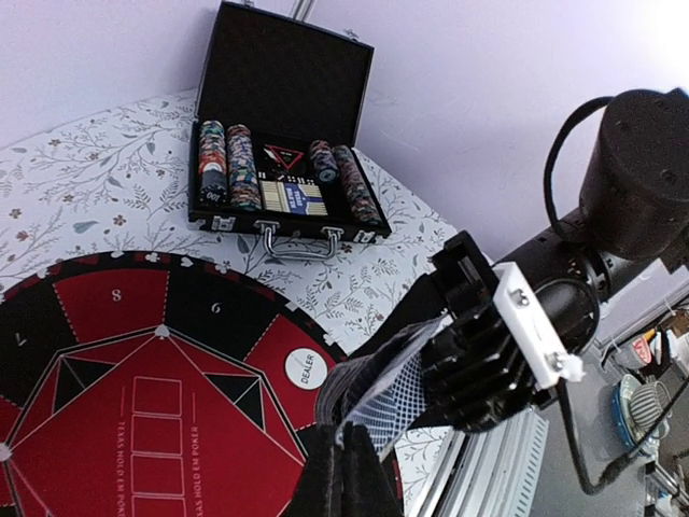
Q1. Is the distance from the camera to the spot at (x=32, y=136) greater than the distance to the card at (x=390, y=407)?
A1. yes

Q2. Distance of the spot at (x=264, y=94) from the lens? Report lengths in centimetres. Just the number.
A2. 56.1

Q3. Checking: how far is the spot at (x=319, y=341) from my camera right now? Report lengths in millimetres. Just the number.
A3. 411

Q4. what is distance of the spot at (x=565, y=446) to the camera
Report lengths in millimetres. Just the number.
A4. 461

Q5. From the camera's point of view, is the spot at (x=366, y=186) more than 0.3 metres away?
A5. yes

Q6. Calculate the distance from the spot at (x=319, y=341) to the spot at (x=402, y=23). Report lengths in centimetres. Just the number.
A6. 60.9

